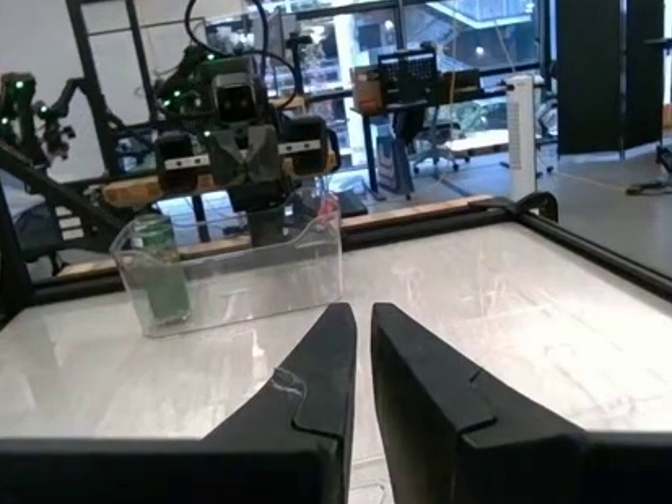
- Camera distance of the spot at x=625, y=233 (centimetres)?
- The depth is 294.8 centimetres.
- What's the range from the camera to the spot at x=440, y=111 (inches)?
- I'd say 164.7 inches.
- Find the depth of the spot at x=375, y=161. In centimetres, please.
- Roughly 414.7 centimetres from the viewpoint.
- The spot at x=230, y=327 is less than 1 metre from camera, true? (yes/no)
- yes
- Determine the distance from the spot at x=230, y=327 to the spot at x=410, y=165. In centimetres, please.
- Roughly 374.2 centimetres.
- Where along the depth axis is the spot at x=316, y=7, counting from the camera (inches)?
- About 149.9 inches from the camera.
